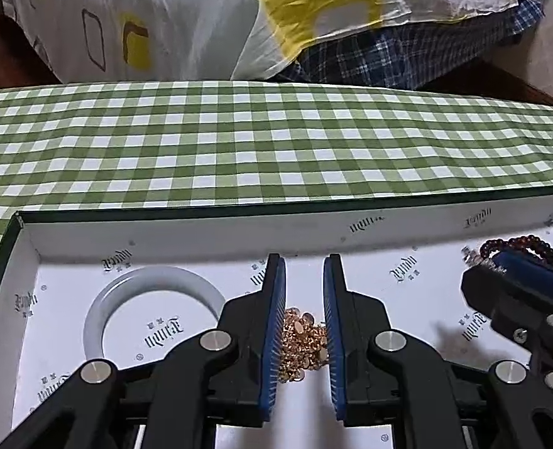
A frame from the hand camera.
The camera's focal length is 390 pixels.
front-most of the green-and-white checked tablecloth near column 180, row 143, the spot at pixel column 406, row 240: The spot at pixel column 406, row 240.
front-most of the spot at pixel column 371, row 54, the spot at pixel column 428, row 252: The spot at pixel column 428, row 252.
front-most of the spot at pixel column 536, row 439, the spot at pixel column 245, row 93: The spot at pixel column 536, row 439.
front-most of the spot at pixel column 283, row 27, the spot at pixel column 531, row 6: The spot at pixel column 283, row 27.
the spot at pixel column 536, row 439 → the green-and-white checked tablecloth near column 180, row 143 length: 0.277 meters.
